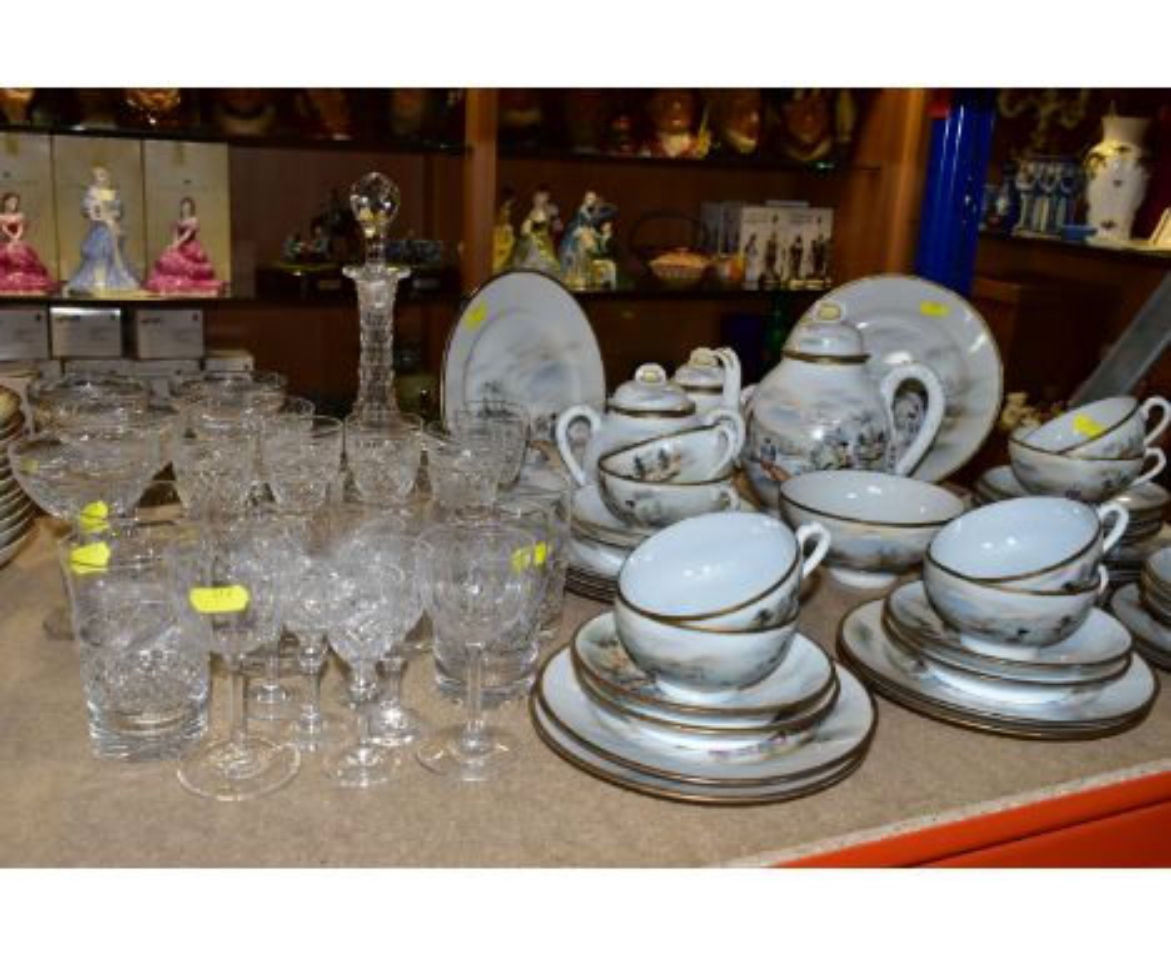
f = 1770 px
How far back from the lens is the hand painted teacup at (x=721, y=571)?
108.3 cm

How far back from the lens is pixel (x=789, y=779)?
98.6 cm

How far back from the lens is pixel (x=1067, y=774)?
102.9 cm

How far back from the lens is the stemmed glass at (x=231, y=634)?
100.1 cm

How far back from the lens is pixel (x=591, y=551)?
123.2 cm

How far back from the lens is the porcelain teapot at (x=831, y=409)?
130.6 cm

